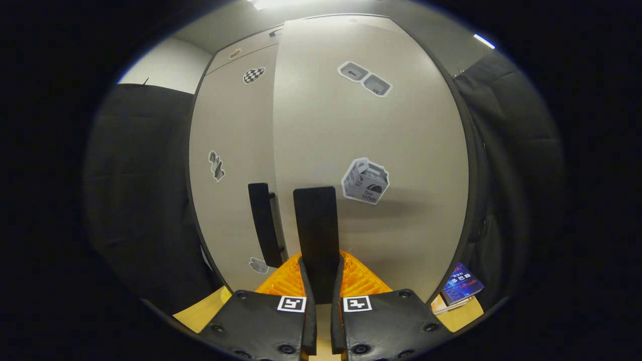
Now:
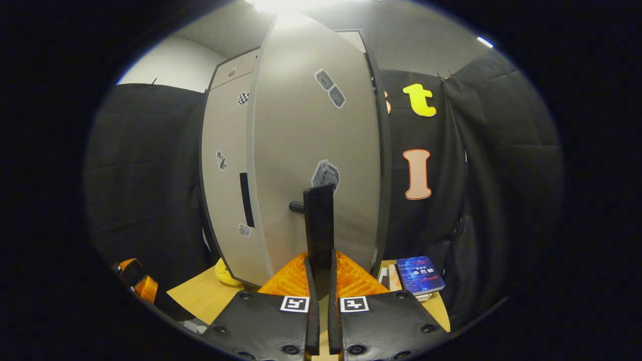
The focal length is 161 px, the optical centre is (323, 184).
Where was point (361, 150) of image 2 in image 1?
[410, 147]
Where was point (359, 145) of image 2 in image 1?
[408, 141]
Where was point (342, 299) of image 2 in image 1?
on the gripper
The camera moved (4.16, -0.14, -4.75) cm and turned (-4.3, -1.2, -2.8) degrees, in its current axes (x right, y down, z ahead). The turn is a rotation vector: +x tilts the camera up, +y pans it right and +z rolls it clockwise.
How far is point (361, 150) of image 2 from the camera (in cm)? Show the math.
Match in image 1: (410, 147)
Lens distortion: too large to triangulate
Depth ≈ 17.1 cm
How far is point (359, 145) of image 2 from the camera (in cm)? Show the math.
Match in image 1: (408, 141)
Lens distortion: too large to triangulate
Depth ≈ 17.0 cm
